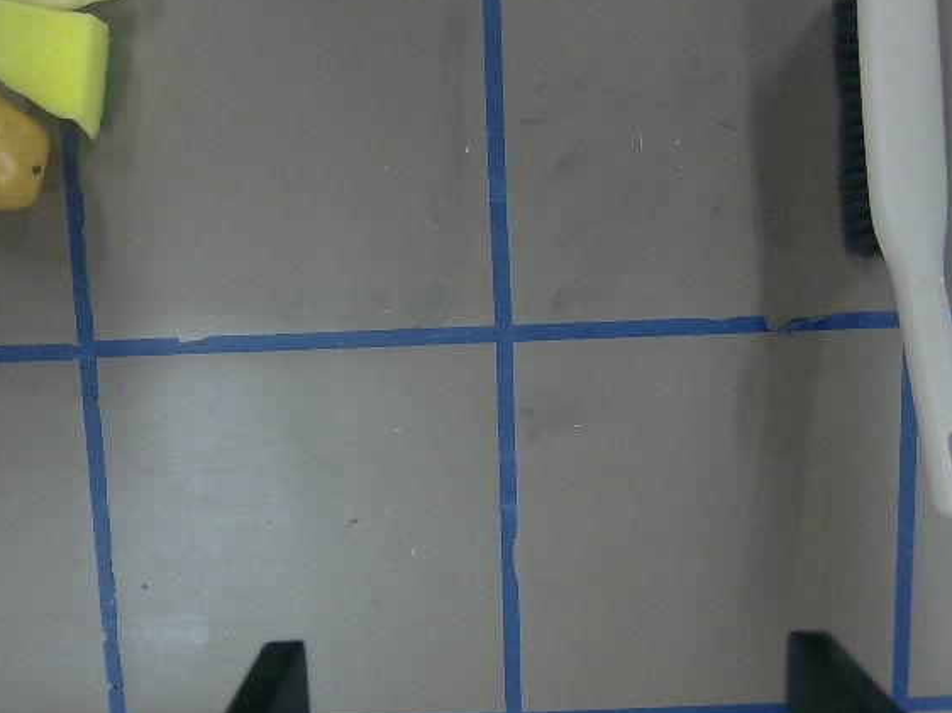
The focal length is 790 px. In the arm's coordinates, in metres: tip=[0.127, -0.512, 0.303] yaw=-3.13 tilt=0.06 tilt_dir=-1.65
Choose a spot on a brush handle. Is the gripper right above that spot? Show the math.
Brush handle: pixel (951, 461)
Spot straight below the gripper: (505, 447)
Offset right in the image ≈ 0.211 m
Offset up in the image ≈ 0.001 m
Image right, in the arm's axes = (cos(yaw), sin(yaw)) = (cos(-3.13), sin(-3.13)) = (-1.000, -0.012)
Image up, in the arm's axes = (-sin(yaw), cos(yaw)) = (0.012, -1.000)
Move = offset right * image right + offset up * image up = 0.211 * (-1.000, -0.012) + 0.001 * (0.012, -1.000) = (-0.211, -0.004) m
Target = tip + move = (0.127, -0.512) + (-0.211, -0.004) = (-0.084, -0.516) m
Length of the move = sqrt((-0.211)^2 + (-0.004)^2) = 0.211 m
Lined up (within 0.02 m)? 0.211 >= 0.02, so no
